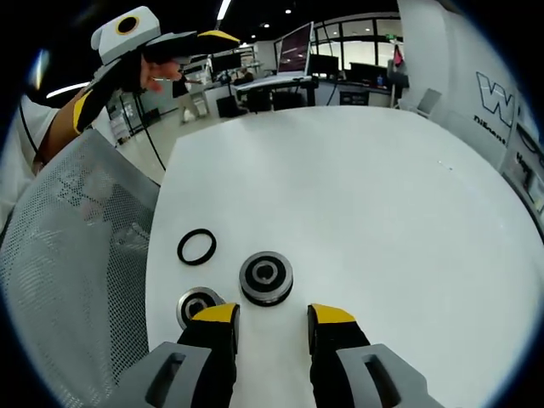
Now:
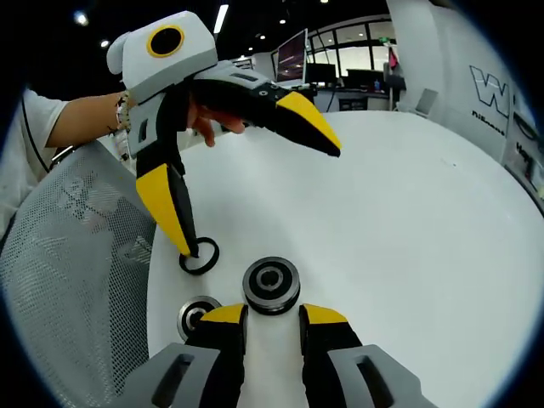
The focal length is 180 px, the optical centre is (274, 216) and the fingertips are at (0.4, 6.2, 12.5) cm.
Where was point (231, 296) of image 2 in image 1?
[228, 287]
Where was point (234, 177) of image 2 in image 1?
[230, 166]
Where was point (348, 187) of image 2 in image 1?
[344, 183]
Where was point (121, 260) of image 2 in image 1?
[120, 250]
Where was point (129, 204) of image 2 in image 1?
[124, 190]
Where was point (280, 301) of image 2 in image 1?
[275, 294]
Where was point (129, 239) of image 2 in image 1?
[124, 225]
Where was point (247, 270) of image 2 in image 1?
[244, 264]
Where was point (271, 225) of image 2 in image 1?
[266, 218]
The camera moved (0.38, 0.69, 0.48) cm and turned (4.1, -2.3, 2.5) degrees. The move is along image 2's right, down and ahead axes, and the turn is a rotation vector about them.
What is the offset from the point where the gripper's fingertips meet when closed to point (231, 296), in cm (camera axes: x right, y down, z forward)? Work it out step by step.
In image 1: (228, 287)
Lens distortion: small
With the camera's turn undone = (228, 287) rotated by (-4.1, 2.3, -2.5) degrees = (238, 303)
Parallax in x = 238 − 231 = 7 px, too small to triangulate
Depth by eye ≈ 13.4 cm
Right of the camera ≈ -3.5 cm
Down from the camera ≈ 6.5 cm
Offset = (right, down, depth) − fingertips = (-3.5, 6.5, 13.4) − (0.4, 6.2, 12.5) = (-3.9, 0.3, 0.9) cm
Would the fingertips close on that exact spot? maybe
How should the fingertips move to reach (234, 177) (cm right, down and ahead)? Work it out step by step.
In image 1: (230, 166)
Lens distortion: small
With the camera's turn undone = (230, 166) rotated by (-4.1, 2.3, -2.5) degrees = (236, 182)
Parallax in y = 182 − 177 = 5 px, too small to triangulate
Depth by eye ≈ 27.7 cm
Right of the camera ≈ -6.4 cm
Down from the camera ≈ -6.3 cm
Offset = (right, down, depth) − fingertips = (-6.4, -6.3, 27.7) − (0.4, 6.2, 12.5) = (-6.8, -12.5, 15.2) cm
Would the fingertips close on that exact spot? no
